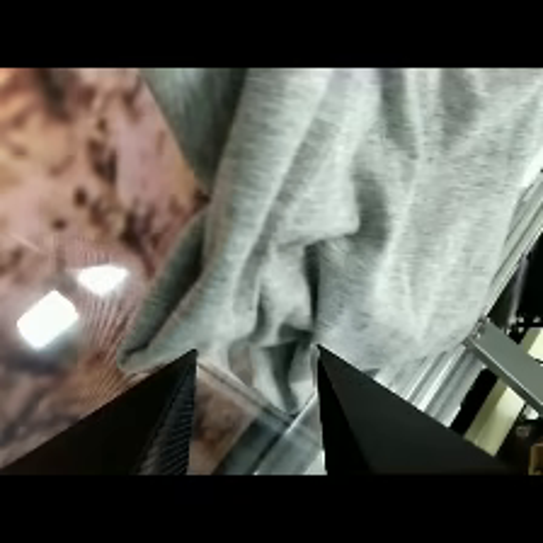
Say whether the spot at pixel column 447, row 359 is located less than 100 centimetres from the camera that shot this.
yes
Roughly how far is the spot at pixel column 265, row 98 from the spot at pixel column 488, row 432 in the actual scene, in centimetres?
68.2 centimetres
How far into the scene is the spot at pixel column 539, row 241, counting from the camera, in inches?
24.2 inches
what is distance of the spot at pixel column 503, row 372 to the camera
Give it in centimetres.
51.5 centimetres
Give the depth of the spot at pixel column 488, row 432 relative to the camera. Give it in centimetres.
76.1 centimetres
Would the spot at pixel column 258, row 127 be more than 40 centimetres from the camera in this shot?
no
